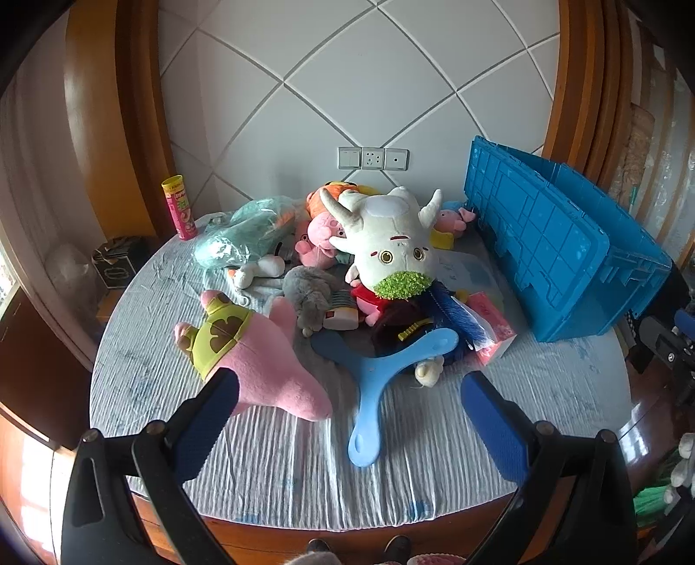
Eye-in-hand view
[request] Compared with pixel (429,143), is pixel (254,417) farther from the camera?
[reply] no
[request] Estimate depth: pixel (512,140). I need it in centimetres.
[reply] Pixel (512,140) sits about 81.3 centimetres away.
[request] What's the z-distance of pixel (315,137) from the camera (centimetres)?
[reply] Estimated at 82.2 centimetres.
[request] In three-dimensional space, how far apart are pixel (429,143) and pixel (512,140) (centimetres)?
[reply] I'd say 39.0 centimetres.
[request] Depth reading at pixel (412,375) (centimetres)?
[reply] Estimated at 45.3 centimetres.
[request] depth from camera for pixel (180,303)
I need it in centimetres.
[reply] About 56.2 centimetres from the camera.
